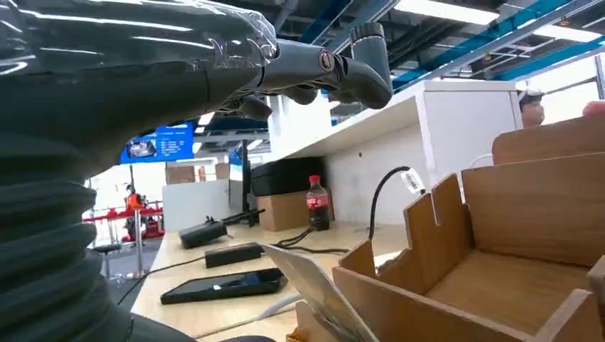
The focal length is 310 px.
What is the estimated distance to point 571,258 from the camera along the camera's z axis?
140 millimetres

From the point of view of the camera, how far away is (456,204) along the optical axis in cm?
19.0

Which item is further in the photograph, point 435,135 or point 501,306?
point 435,135

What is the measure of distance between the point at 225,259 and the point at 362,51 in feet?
1.62

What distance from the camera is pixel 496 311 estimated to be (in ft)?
0.45

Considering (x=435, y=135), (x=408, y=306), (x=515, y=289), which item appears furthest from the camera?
(x=435, y=135)

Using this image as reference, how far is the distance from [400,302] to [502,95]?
1.581ft

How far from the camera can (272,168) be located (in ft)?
3.25

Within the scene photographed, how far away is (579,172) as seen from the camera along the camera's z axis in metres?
0.13

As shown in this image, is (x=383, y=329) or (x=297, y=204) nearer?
(x=383, y=329)

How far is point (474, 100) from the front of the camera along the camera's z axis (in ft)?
1.47

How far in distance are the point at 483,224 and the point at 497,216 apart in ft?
0.04

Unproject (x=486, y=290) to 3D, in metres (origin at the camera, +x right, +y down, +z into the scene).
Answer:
(0.090, 0.059, 0.152)

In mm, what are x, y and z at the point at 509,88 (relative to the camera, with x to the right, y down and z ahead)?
(317, -132, 476)

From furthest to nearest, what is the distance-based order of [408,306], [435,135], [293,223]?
[293,223], [435,135], [408,306]

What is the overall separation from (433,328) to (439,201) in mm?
106

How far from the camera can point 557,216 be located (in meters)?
0.14

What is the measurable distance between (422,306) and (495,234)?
104 mm

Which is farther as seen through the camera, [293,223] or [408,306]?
[293,223]

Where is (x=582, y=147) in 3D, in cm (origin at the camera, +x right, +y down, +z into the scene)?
(13.8, -1.3, 15.1)

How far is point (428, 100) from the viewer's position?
417 mm

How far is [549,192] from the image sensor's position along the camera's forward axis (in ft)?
0.47
